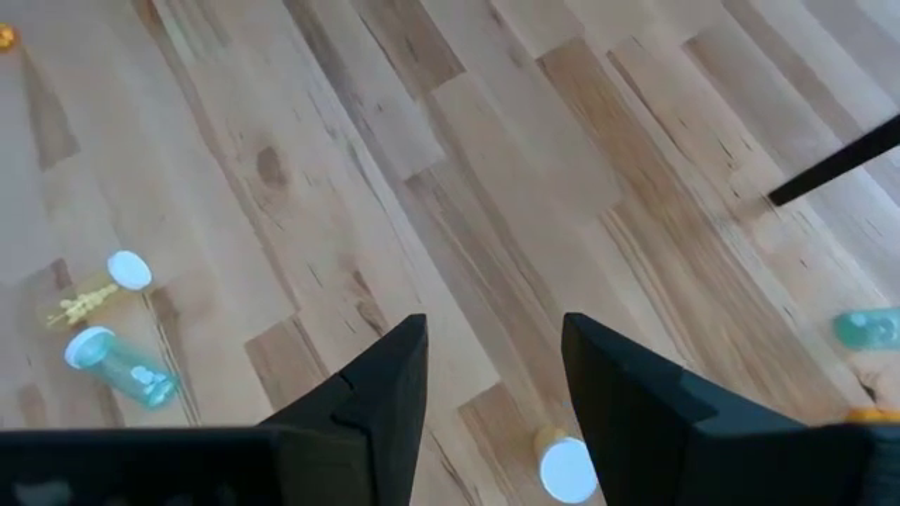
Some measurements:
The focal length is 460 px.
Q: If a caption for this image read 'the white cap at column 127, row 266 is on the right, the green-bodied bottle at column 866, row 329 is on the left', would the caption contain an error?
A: Yes.
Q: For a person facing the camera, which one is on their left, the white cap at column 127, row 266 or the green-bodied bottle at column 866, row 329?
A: The green-bodied bottle.
